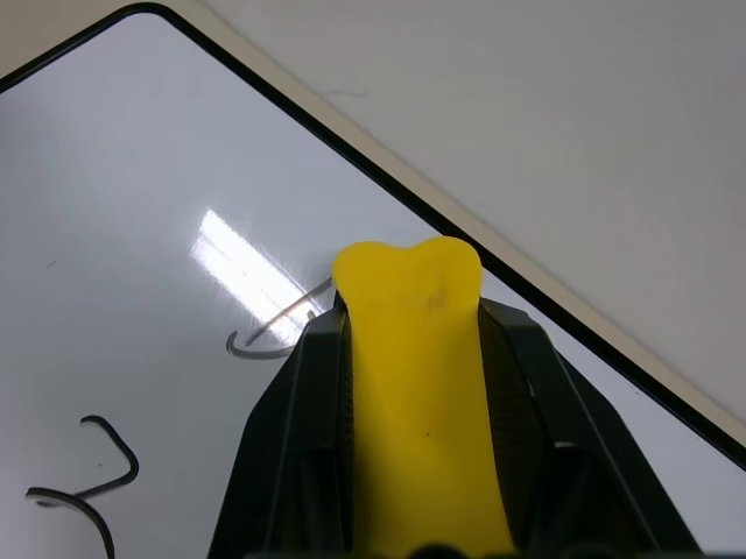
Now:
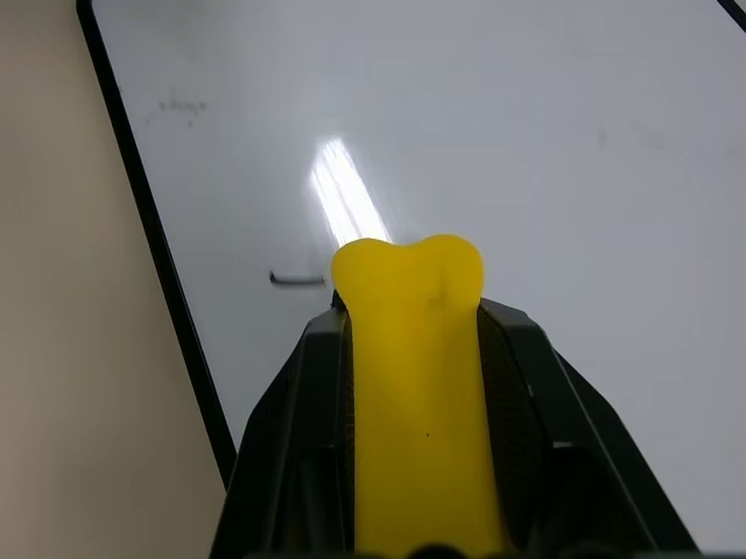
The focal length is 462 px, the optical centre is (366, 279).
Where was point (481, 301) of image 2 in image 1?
on the gripper
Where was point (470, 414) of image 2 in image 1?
moved
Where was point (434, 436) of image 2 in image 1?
moved
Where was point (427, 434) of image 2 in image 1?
moved
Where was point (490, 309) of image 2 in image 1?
on the gripper
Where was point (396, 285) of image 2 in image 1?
moved
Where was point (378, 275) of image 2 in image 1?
moved
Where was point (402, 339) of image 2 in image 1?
moved
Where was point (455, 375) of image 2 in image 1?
moved
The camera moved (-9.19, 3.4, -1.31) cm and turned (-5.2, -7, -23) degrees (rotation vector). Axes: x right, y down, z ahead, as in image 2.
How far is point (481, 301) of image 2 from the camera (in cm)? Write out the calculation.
In image 1: it moves with the camera, so can't triangulate
Estimated depth ≈ 9.6 cm
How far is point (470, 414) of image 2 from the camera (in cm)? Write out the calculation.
In image 1: it moved, so can't triangulate
Estimated depth ≈ 8.3 cm
